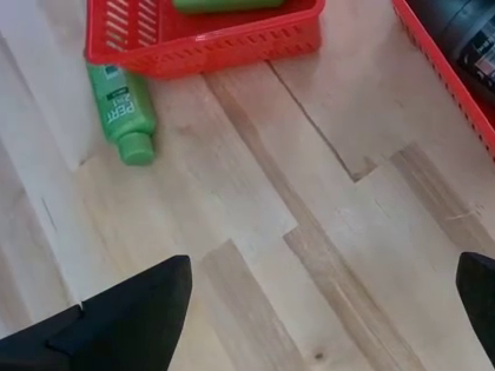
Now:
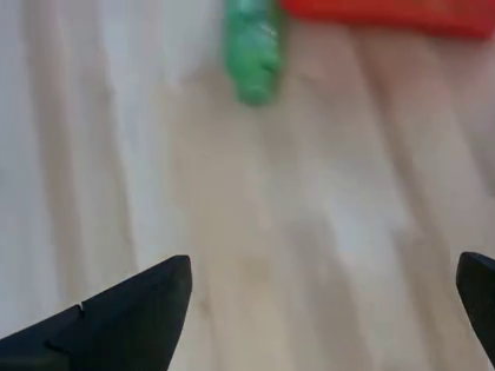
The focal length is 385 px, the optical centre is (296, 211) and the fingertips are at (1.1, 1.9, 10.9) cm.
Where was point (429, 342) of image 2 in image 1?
[340, 316]
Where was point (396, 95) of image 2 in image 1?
[254, 120]
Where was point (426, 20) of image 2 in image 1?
[258, 54]
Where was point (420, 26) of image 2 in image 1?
[256, 58]
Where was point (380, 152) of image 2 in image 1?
[256, 172]
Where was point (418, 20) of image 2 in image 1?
[252, 56]
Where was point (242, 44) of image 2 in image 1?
[113, 118]
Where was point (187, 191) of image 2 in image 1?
[111, 254]
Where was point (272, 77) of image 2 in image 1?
[148, 137]
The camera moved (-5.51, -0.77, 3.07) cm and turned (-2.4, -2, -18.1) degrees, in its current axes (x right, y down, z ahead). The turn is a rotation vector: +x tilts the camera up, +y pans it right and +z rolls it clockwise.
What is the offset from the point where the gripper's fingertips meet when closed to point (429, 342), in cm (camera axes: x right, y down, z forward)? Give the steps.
Match in image 1: (340, 316)
Lens distortion: small
With the camera's turn undone = (340, 316) rotated by (2.4, 2, 18.1) degrees = (321, 310)
Shift in x = 321 - 429 = -108 px
Pixels from centre = 321 - 296 = 25 px
Depth = (focal length * move right - pixels from centre * move ahead) / shift = (385 * (-5.51) - 25 * 3.07) / (-108) = (-2121.35 - 76.75) / (-108) = -2198.1 / (-108) = 20.4 cm
Right of the camera = (x - centre x) * depth / focal length = (429 - 296) * 20.4 / 385 = 7.0 cm
Down from the camera = (y - centre y) * depth / focal length = (342 - 211) * 20.4 / 385 = 6.9 cm
Offset = (right, down, depth) - fingertips = (7.0, 6.9, 20.4) - (1.1, 1.9, 10.9) = (5.9, 5.0, 9.5) cm
Between the fingers? no
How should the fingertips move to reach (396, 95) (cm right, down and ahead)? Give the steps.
Match in image 1: (254, 120)
Lens distortion: small
With the camera's turn undone = (254, 120) rotated by (2.4, 2, 18.1) degrees = (300, 97)
Shift in x = 300 - 396 = -96 px
Pixels from centre = 300 - 296 = 4 px
Depth = (focal length * move right - pixels from centre * move ahead) / shift = (385 * (-5.51) - 4 * 3.07) / (-96) = (-2121.35 - 12.28) / (-96) = -2133.63 / (-96) = 22.2 cm
Right of the camera = (x - centre x) * depth / focal length = (396 - 296) * 22.2 / 385 = 5.8 cm
Down from the camera = (y - centre y) * depth / focal length = (95 - 211) * 22.2 / 385 = -6.7 cm
Offset = (right, down, depth) - fingertips = (5.8, -6.7, 22.2) - (1.1, 1.9, 10.9) = (4.7, -8.6, 11.3) cm
Between the fingers? no
